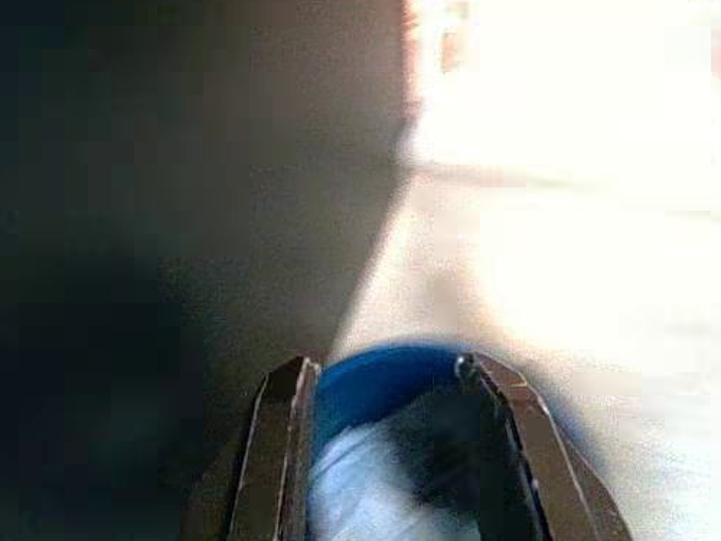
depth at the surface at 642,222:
971 millimeters
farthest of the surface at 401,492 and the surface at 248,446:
the surface at 401,492
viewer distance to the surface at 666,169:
1034 millimeters
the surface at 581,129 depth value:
1101 millimeters
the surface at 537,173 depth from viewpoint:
1039 millimeters
